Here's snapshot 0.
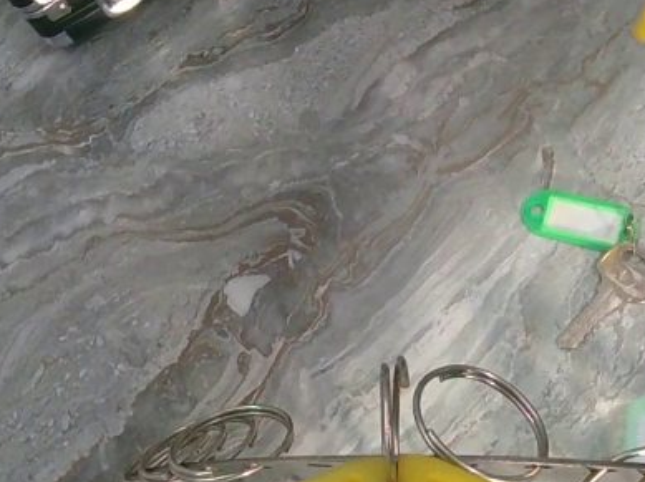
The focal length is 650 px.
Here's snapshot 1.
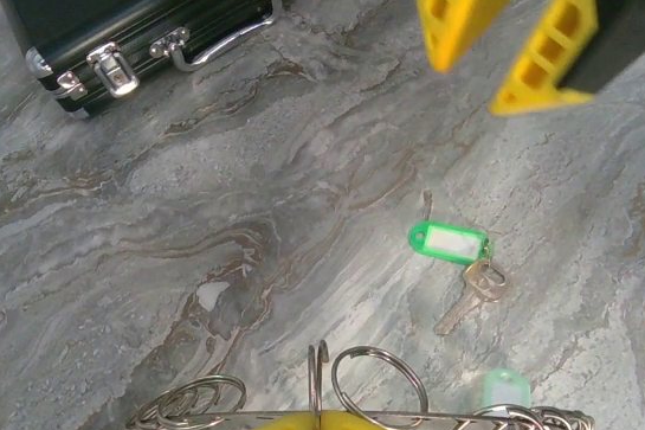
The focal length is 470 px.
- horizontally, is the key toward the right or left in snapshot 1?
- right
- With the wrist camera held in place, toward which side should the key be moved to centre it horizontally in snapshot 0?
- left
